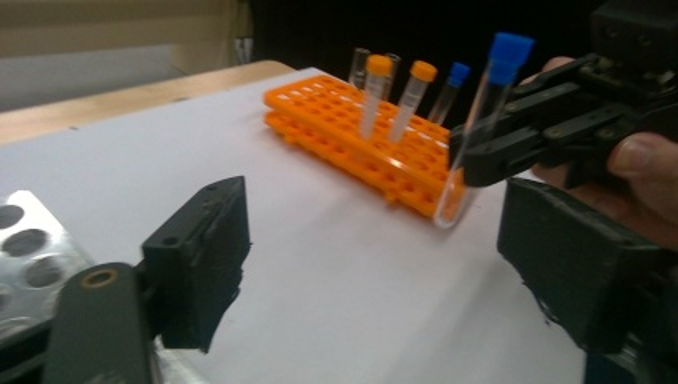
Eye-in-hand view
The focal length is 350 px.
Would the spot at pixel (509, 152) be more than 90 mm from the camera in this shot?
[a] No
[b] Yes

b

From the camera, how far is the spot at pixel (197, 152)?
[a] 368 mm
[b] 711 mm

a

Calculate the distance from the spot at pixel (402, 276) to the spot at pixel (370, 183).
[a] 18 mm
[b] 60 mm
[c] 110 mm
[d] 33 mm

c

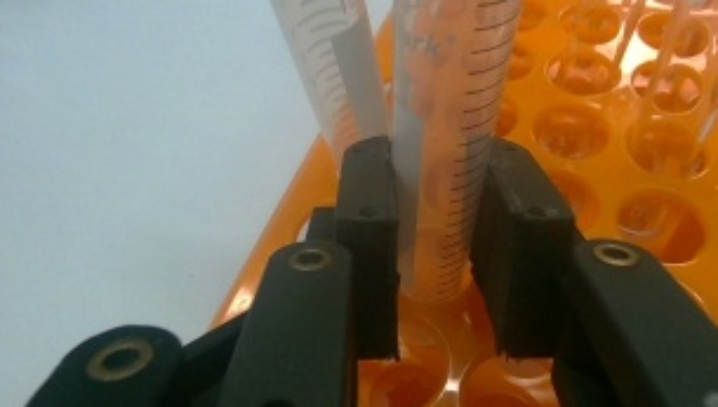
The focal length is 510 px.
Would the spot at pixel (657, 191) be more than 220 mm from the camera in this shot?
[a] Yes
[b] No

b

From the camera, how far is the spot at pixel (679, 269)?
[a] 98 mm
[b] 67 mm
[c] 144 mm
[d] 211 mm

a

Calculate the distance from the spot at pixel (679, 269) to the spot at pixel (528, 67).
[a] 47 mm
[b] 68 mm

b

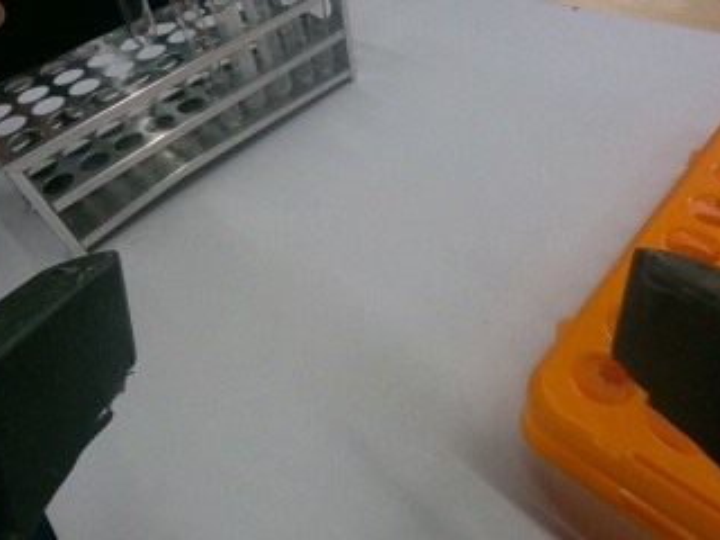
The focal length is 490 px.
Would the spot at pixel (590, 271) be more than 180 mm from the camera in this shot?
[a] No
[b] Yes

b

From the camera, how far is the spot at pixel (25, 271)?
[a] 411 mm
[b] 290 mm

b

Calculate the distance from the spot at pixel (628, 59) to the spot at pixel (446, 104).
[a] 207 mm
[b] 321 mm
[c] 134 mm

c

